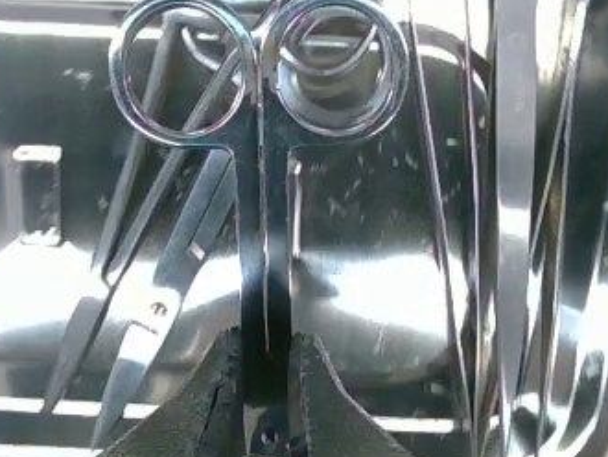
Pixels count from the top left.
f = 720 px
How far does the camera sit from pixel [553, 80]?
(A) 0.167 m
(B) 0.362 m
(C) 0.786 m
A
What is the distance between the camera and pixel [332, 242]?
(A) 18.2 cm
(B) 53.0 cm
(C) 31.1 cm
A
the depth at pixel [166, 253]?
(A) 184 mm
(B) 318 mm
A
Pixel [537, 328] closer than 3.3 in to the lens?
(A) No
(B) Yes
A
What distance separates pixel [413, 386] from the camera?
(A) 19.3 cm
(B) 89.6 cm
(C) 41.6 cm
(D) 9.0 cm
A
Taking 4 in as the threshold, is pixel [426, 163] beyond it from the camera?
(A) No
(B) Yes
B
